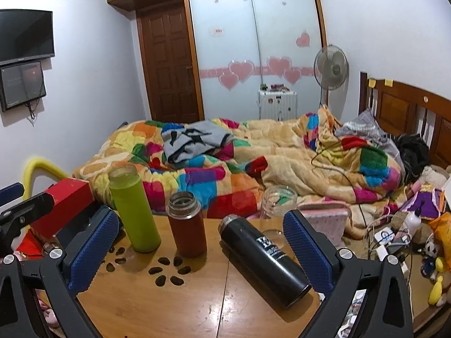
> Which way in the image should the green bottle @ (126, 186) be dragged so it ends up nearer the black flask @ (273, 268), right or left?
right
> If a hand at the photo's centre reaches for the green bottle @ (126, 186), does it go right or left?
left
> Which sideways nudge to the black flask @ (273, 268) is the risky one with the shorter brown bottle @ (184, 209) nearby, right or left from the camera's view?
left
